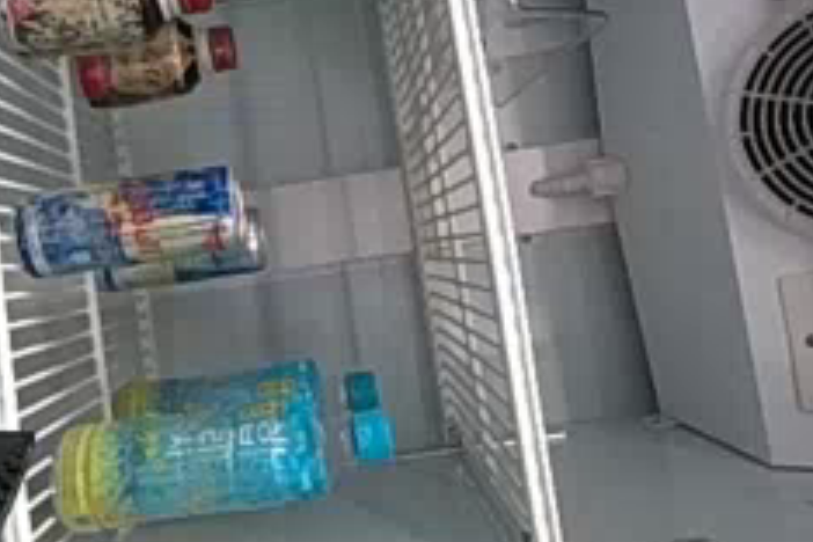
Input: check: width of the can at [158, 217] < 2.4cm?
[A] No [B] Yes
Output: [A]
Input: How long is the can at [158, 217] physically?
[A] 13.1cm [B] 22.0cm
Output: [A]
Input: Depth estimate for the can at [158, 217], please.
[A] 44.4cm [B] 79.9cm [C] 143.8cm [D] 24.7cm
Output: [A]
